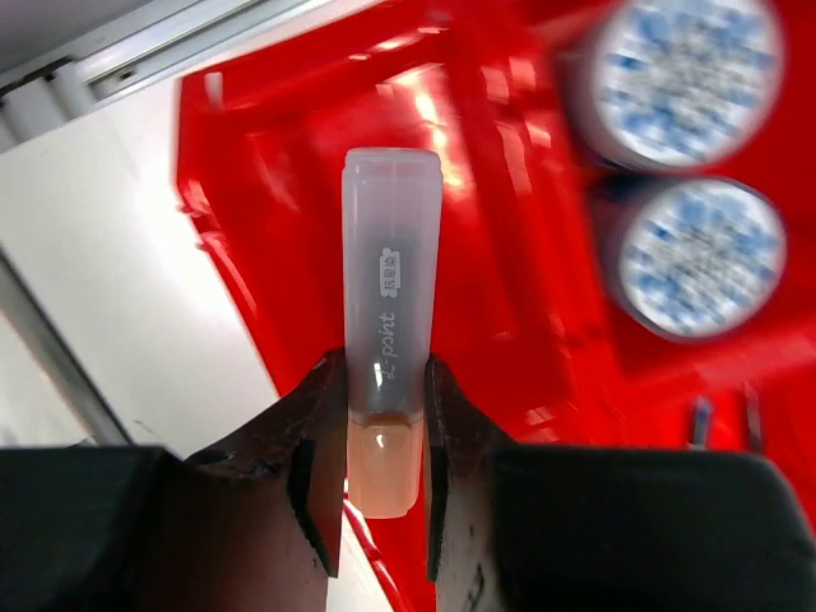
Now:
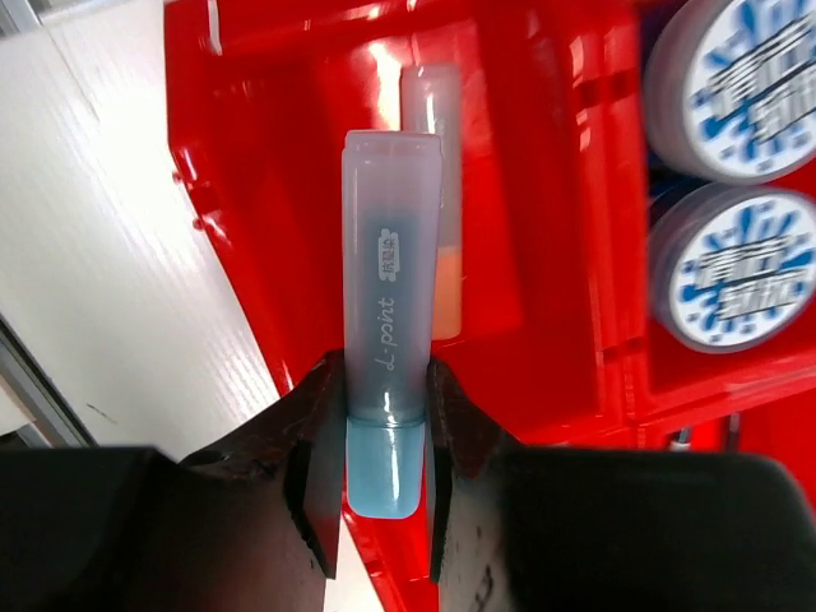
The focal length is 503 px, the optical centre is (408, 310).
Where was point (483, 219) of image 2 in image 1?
[470, 238]
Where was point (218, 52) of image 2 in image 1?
[222, 109]
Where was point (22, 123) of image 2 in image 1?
[83, 185]
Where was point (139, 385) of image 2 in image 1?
[178, 403]
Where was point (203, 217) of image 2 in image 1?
[206, 242]
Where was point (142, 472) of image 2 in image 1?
on the gripper
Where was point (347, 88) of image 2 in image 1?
[338, 133]
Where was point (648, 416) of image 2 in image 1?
[625, 405]
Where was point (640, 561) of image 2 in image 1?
on the gripper
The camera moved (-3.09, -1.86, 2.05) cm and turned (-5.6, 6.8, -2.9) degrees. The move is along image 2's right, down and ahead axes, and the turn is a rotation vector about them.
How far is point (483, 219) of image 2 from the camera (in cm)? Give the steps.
Same point in image 1: (470, 238)
Lens distortion: small
With the camera's turn undone = (470, 238) rotated by (5.6, -6.8, 2.9) degrees = (415, 189)
Shift in x = 415 − 483 = -68 px
Pixels from centre = 415 − 408 = 7 px
Depth = (focal length × move right − pixels from centre × move ahead) ÷ shift = (503 × (-3.09) − 7 × 2.05) ÷ (-68) = (-1554.27 − 14.35) ÷ (-68) = -1568.62 ÷ (-68) = 23.1 cm
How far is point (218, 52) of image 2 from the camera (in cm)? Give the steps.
Same point in image 1: (222, 109)
Lens distortion: small
With the camera's turn undone = (222, 109) rotated by (5.6, -6.8, 2.9) degrees = (153, 25)
Shift in x = 153 − 218 = -65 px
Pixels from centre = 153 − 408 = -255 px
Depth = (focal length × move right − pixels from centre × move ahead) ÷ shift = (503 × (-3.09) − (-255) × 2.05) ÷ (-65) = (-1554.27 − (-522.75)) ÷ (-65) = -1031.52 ÷ (-65) = 15.9 cm
